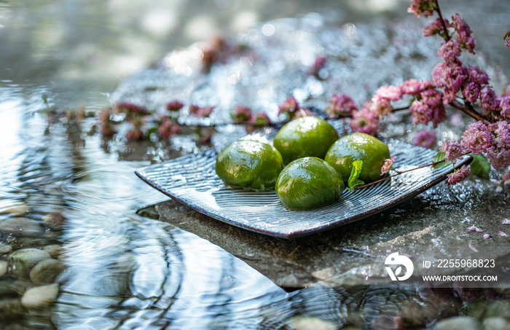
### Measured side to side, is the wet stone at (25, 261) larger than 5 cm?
No.

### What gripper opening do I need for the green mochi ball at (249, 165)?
Approx. 4.9 cm.

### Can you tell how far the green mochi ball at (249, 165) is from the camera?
Approx. 46.6 cm.

